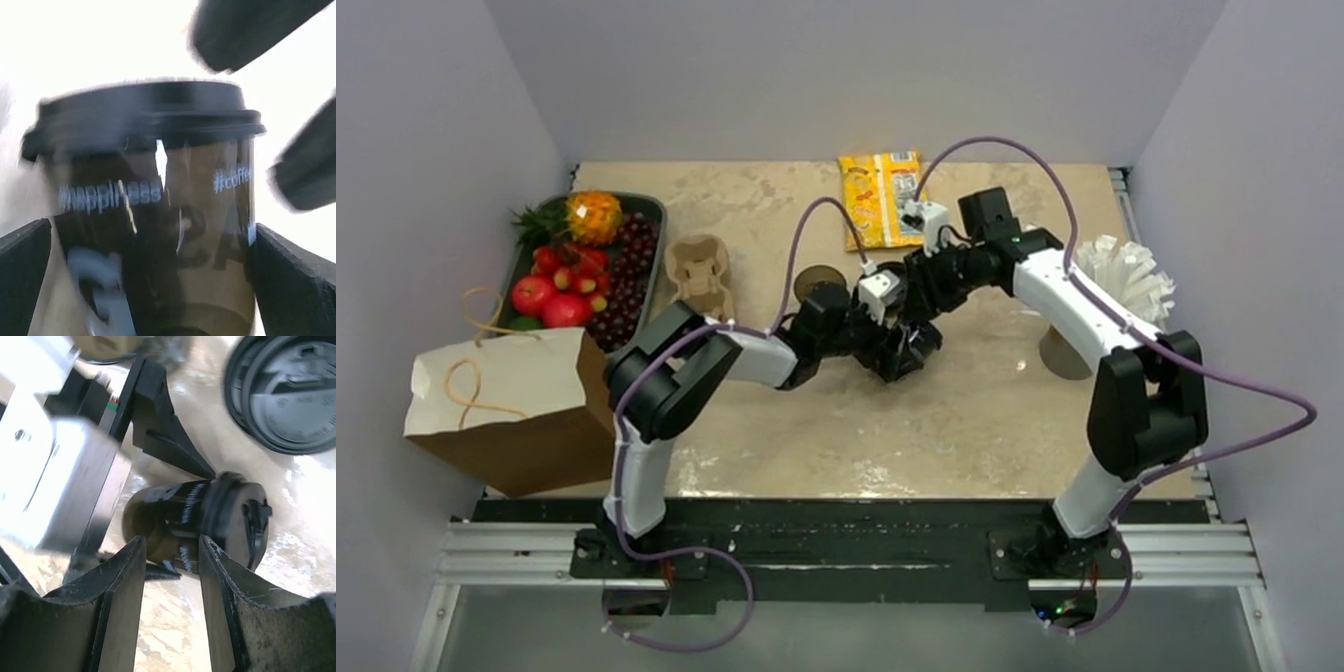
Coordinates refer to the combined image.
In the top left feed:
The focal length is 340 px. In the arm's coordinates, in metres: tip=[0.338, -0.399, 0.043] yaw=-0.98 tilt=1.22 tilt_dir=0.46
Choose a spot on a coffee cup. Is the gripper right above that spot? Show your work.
Coffee cup: at (152, 252)
Going straight down, the gripper lands at: (147, 232)
Offset right in the image ≈ -0.012 m
Offset up in the image ≈ -0.015 m
Image right, in the arm's axes = (cos(yaw), sin(yaw)) = (cos(-0.98), sin(-0.98)) = (0.557, -0.830)
Image up, in the arm's axes = (-sin(yaw), cos(yaw)) = (0.830, 0.557)
Move = offset right · image right + offset up · image up = -0.012 · (0.557, -0.830) + (-0.015) · (0.830, 0.557) = (-0.019, 0.002) m
Goal = tip + move = (0.338, -0.399) + (-0.019, 0.002) = (0.319, -0.397) m
Distance to move = √((-0.019)² + 0.002²) = 0.019 m
Lined up (within 0.02 m)? 0.019 < 0.02, so yes
